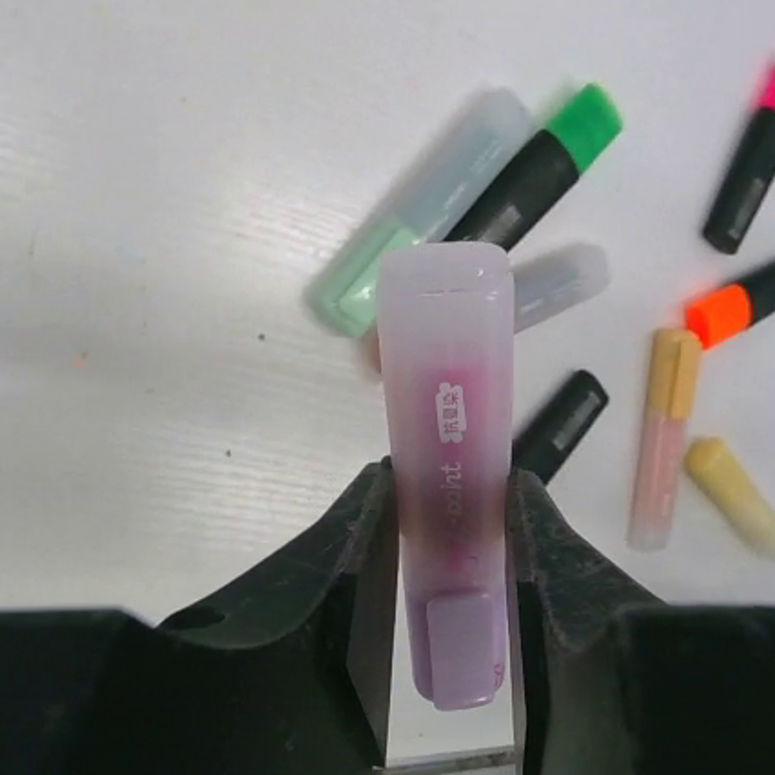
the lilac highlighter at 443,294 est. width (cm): 2
